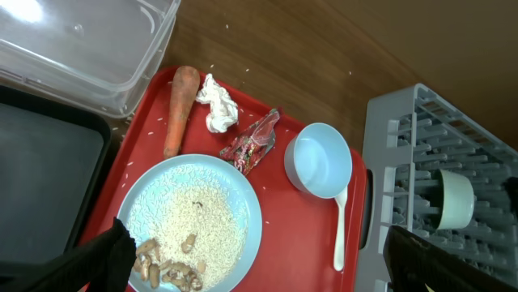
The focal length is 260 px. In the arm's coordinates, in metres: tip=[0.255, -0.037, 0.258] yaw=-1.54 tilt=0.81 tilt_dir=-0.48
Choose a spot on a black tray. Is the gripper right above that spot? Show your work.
Black tray: pixel (54, 135)
Going straight down, the gripper lands at: (160, 216)
Offset right in the picture ≈ -0.121 m
Offset up in the picture ≈ 0.091 m
Picture right, in the arm's axes = (cos(yaw), sin(yaw)) = (cos(-1.54), sin(-1.54)) = (0.031, -1.000)
Picture up, in the arm's axes = (-sin(yaw), cos(yaw)) = (1.000, 0.031)
Move = offset right · picture right + offset up · picture up = -0.121 · (0.031, -1.000) + 0.091 · (1.000, 0.031) = (0.087, 0.124) m
New position = tip + move = (0.255, -0.037) + (0.087, 0.124) = (0.342, 0.087) m
Length of the move = √(0.087² + 0.124²) = 0.151 m
Lined up (within 0.02 m)? 0.151 ≥ 0.02, so no
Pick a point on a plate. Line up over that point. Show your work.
Plate: pixel (186, 169)
Going straight down, the gripper lands at: (160, 216)
Offset right in the picture ≈ 0.028 m
Offset up in the picture ≈ 0.062 m
Picture right, in the arm's axes = (cos(yaw), sin(yaw)) = (cos(-1.54), sin(-1.54)) = (0.031, -1.000)
Picture up, in the arm's axes = (-sin(yaw), cos(yaw)) = (1.000, 0.031)
Move = offset right · picture right + offset up · picture up = 0.028 · (0.031, -1.000) + 0.062 · (1.000, 0.031) = (0.063, -0.026) m
New position = tip + move = (0.255, -0.037) + (0.063, -0.026) = (0.318, -0.063) m
Length of the move = √(0.063² + (-0.026)²) = 0.068 m
Lined up already (within 0.02 m)? 0.068 ≥ 0.02, so no
